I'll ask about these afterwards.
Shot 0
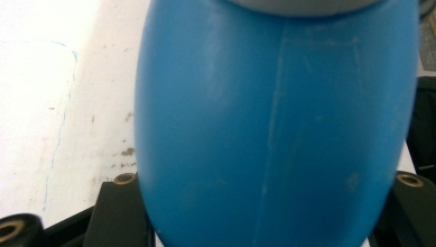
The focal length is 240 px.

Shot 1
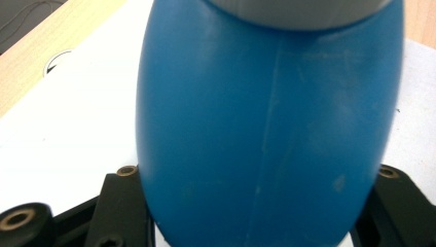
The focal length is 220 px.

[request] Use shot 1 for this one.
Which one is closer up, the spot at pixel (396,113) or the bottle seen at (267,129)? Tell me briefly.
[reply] Closer: the bottle seen at (267,129)
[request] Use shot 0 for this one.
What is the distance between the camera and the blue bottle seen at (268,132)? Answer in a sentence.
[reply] It's 0.053 m away.
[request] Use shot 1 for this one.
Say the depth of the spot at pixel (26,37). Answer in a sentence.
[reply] The spot at pixel (26,37) sits about 0.279 m away.
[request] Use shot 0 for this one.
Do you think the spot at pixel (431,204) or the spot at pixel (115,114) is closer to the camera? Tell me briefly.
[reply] Closer: the spot at pixel (431,204)
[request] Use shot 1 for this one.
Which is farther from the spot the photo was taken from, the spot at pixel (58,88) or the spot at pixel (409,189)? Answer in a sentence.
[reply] I think the spot at pixel (58,88).
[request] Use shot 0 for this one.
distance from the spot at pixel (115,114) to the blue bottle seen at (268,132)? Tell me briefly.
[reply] Roughly 0.192 m.
